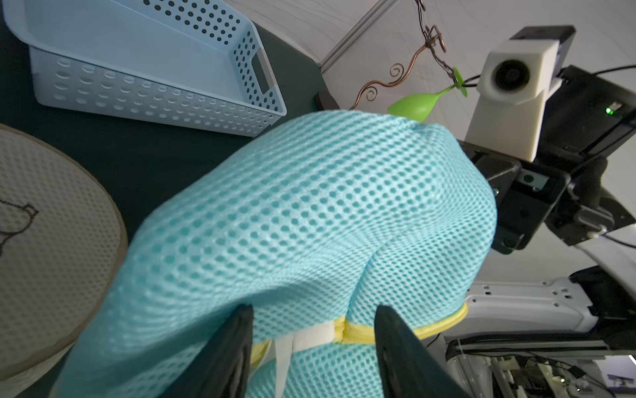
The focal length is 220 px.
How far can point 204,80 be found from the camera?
388mm

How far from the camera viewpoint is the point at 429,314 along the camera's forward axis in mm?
123

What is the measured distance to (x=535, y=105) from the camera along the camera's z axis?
143 mm

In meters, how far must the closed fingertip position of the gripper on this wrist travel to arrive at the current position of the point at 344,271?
0.023

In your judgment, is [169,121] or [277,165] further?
[169,121]

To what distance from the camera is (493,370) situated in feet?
3.113

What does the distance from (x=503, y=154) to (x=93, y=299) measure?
317 millimetres

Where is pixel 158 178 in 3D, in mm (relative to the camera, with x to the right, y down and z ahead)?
(-192, -17, 276)

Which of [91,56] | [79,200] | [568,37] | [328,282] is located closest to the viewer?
[328,282]

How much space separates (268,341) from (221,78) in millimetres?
440

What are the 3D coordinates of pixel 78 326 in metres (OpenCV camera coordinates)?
(-0.155, 0.082, 0.146)

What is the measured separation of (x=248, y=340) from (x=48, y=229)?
0.185 metres

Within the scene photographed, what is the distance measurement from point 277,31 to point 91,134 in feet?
2.026

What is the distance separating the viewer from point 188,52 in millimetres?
385

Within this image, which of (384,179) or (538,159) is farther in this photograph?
(538,159)

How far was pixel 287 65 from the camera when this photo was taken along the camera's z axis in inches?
25.94

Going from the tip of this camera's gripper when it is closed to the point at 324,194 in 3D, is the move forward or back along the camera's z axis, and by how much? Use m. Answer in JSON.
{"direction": "back", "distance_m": 0.019}

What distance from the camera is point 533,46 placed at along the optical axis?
13.3cm

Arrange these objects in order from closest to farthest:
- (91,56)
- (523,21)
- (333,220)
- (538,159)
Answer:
(333,220) < (538,159) < (91,56) < (523,21)

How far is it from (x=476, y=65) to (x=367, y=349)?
0.768 meters

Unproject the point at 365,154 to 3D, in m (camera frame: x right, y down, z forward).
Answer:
(0.019, -0.013, 0.083)

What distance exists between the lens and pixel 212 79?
1.325 ft

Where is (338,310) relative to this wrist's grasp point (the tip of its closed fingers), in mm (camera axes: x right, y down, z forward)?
(12, 7, 20)

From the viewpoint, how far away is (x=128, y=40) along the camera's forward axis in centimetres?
31.3

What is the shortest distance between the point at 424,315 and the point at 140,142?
338 mm

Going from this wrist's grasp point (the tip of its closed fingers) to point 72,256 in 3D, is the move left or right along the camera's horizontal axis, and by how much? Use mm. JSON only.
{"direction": "left", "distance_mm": 179}

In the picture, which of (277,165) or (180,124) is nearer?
(277,165)
